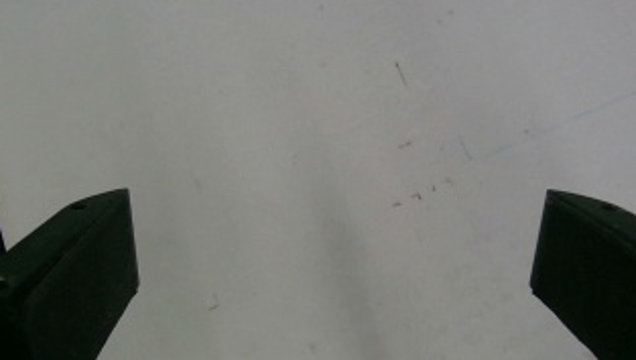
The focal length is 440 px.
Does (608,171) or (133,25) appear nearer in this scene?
(608,171)

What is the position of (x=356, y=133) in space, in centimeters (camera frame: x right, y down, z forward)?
(2.0, -2.5, 23.7)

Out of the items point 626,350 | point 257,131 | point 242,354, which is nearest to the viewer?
point 626,350

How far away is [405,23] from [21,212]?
0.239 metres

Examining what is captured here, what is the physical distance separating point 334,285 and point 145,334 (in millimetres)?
101

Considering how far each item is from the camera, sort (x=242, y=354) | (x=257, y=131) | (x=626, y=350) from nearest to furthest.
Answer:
(x=626, y=350), (x=242, y=354), (x=257, y=131)

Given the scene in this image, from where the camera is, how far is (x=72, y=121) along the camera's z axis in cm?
24.5

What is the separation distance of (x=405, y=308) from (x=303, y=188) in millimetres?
79

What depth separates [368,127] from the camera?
238 mm

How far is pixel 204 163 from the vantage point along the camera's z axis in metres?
0.237

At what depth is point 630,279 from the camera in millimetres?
74

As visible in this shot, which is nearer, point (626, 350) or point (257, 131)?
point (626, 350)

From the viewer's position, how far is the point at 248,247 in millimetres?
228

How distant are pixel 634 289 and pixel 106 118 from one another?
24.7 centimetres

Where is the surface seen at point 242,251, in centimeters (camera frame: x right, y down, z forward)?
(-3.9, 3.7, 22.8)

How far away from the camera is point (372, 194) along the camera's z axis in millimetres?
231

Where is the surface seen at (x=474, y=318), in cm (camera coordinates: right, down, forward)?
(7.6, 6.7, 21.8)

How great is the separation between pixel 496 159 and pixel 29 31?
0.915 feet

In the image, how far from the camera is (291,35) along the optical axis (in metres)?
0.249

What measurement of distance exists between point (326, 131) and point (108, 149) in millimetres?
122

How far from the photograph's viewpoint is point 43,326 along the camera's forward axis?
61mm

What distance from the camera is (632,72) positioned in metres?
0.238

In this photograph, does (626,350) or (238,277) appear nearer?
(626,350)
